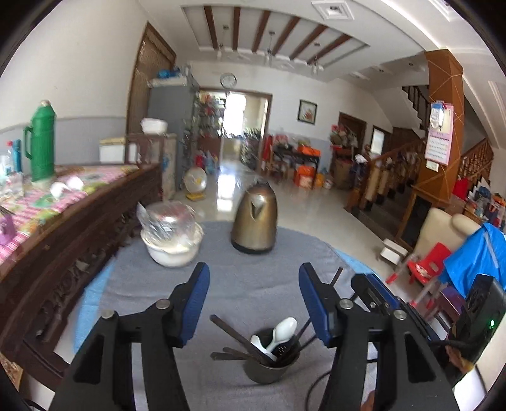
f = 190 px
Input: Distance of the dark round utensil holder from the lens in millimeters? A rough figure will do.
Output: ~232 mm
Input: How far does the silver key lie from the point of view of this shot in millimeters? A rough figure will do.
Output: I'd need a view that shows the silver key, and this one doesn't.
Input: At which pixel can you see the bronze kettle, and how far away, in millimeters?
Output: (254,221), 609 mm
